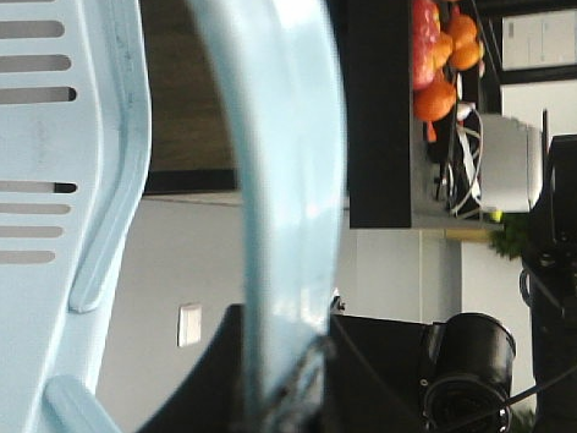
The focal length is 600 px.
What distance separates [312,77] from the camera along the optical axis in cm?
8.2

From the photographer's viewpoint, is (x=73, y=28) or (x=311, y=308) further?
(x=73, y=28)

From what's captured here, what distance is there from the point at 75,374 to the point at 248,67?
0.585ft

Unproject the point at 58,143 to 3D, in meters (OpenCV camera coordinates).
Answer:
(-0.108, -0.034, 0.281)

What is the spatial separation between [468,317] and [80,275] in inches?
14.36

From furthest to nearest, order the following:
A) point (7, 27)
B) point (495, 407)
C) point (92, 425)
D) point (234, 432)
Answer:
point (495, 407) > point (7, 27) > point (92, 425) > point (234, 432)

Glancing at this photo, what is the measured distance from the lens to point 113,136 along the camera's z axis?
0.290m

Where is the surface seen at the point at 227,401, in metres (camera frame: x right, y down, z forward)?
(-0.008, 0.025, 0.082)

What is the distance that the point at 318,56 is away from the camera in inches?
3.24

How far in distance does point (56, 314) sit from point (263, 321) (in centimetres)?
17.2

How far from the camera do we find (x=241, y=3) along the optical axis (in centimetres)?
7.4

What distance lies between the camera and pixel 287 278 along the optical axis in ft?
0.273

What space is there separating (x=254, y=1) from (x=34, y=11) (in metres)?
0.221

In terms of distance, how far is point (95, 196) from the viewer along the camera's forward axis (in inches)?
10.96

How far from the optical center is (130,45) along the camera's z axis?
0.275 m

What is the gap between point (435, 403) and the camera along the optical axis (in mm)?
492

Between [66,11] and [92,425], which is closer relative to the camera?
[92,425]

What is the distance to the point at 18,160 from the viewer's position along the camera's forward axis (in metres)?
0.275

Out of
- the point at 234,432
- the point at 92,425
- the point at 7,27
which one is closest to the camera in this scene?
the point at 234,432

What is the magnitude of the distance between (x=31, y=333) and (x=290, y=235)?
0.582ft

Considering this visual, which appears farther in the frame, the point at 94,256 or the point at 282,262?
the point at 94,256

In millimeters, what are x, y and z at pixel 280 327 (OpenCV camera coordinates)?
(-1, 16, 87)
